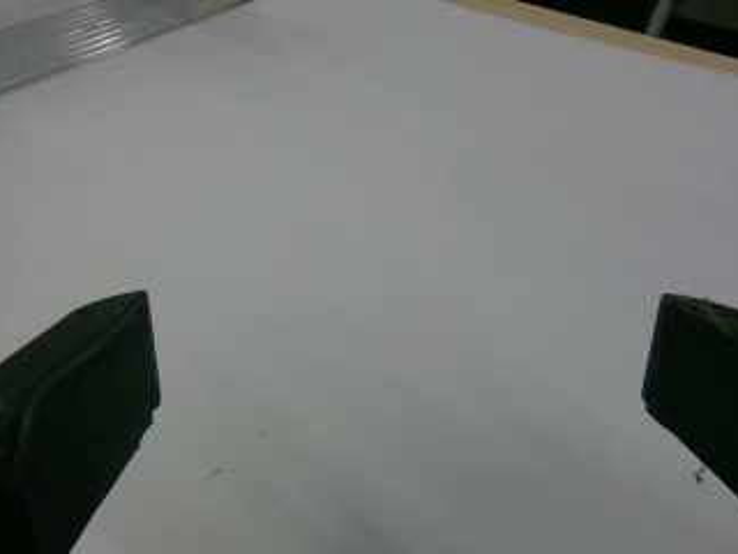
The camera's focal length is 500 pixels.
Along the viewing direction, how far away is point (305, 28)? 37.3 centimeters
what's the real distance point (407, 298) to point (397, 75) 18.8 centimeters
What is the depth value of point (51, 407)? 6.0 centimeters
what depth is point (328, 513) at 14.9 centimeters
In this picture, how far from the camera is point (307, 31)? 37.1 centimeters
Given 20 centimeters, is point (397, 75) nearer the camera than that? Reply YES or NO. NO
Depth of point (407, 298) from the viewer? 20.5 centimeters
